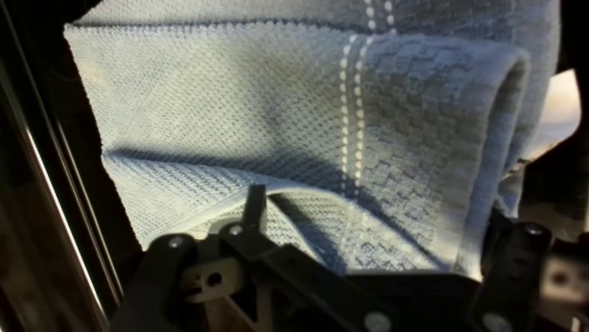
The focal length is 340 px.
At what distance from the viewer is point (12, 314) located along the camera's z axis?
40.0 cm

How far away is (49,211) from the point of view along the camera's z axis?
1.502ft

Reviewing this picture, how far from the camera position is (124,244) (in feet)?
1.69

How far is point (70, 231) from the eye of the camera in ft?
1.52

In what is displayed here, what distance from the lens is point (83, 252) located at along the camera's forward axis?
1.574ft

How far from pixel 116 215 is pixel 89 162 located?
9.0cm

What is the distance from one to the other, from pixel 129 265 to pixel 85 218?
0.10 metres

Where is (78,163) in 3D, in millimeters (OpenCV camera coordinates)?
(-295, -5, 452)

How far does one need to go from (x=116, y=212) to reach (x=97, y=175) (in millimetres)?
63

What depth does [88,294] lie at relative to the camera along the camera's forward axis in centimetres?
50.4

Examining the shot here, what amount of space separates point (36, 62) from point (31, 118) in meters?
0.07

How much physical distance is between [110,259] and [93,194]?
10.4cm

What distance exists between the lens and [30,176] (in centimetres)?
44.4

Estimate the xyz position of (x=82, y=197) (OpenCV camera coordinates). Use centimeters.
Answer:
(-29.9, 4.1, 46.6)

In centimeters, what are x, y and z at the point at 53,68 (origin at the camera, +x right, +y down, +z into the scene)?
(-27.9, -11.3, 38.4)

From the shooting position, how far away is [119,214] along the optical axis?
50.0 cm

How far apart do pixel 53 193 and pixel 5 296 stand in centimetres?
12.8

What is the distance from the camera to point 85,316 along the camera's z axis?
527 mm
